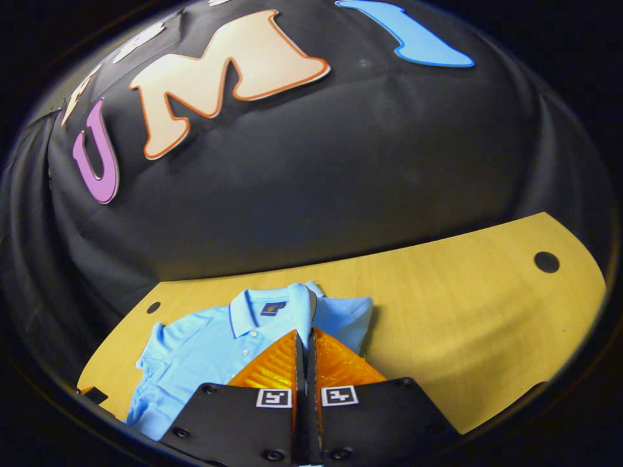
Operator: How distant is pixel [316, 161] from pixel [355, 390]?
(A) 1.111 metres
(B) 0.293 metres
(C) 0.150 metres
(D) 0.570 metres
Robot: B
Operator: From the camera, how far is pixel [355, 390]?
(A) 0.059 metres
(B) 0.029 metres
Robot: A
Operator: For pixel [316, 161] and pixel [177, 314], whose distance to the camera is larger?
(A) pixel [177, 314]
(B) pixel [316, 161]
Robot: A
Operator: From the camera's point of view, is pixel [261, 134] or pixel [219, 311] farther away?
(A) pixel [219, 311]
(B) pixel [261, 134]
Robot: A
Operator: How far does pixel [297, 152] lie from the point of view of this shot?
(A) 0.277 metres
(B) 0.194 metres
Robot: A
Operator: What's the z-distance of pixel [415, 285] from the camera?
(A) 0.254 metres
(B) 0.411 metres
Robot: A
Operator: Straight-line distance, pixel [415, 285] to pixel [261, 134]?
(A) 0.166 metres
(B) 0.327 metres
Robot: B
